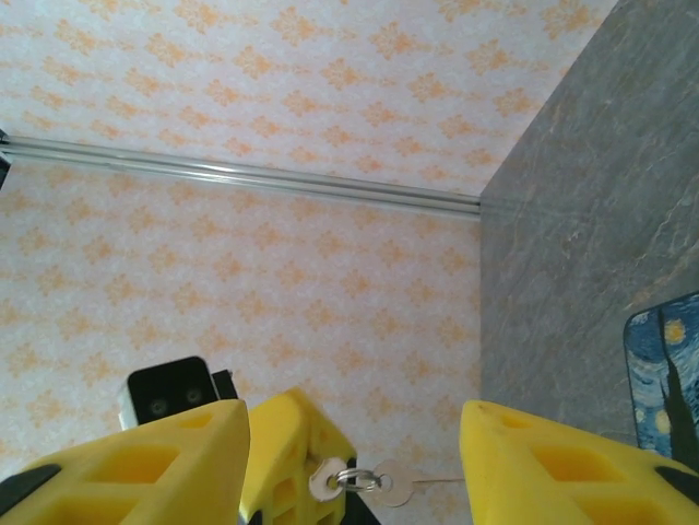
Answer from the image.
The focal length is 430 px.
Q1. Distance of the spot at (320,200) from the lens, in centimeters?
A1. 87.1 centimeters

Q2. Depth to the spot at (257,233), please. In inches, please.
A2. 33.0 inches

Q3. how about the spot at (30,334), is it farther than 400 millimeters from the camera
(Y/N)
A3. Y

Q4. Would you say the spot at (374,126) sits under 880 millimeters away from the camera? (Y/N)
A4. Y

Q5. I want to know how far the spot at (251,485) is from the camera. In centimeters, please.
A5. 13.7 centimeters

